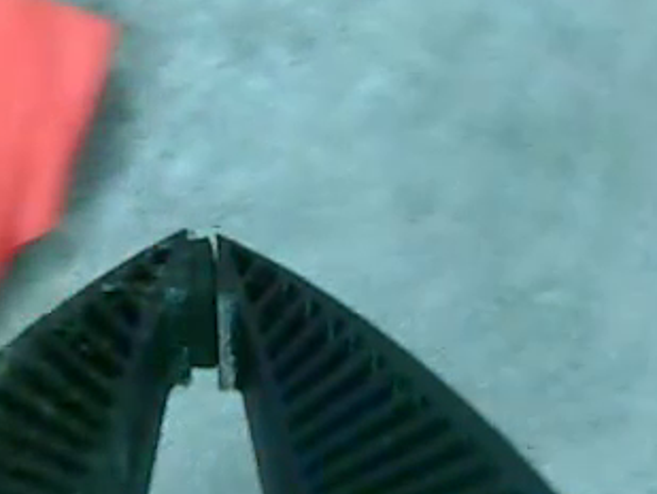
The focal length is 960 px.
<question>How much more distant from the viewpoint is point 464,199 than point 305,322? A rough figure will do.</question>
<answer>15 centimeters.</answer>
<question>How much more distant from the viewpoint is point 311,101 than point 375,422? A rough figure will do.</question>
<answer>15 centimeters.</answer>
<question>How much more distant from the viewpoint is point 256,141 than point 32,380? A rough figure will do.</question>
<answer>15 centimeters.</answer>
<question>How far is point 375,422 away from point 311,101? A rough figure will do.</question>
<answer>16 centimeters.</answer>
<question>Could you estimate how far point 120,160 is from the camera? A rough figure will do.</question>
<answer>24 centimeters.</answer>
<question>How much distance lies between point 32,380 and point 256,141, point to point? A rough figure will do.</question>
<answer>15 centimeters.</answer>
